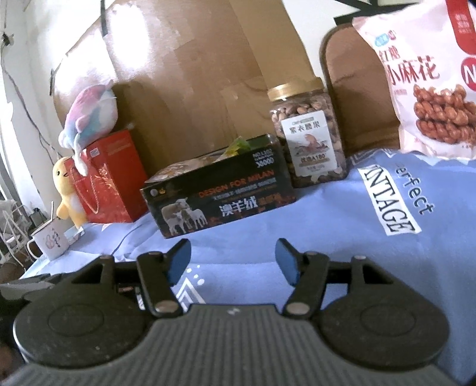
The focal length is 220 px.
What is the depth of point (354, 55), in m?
0.26
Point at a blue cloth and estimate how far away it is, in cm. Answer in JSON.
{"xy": [333, 219], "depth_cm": 22.1}
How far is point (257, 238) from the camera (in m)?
0.24
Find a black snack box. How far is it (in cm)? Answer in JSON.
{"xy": [247, 184], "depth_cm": 27.2}
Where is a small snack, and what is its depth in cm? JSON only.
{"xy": [303, 117], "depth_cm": 26.9}
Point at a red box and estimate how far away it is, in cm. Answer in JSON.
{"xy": [109, 196], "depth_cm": 43.8}
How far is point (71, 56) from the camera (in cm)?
44.6
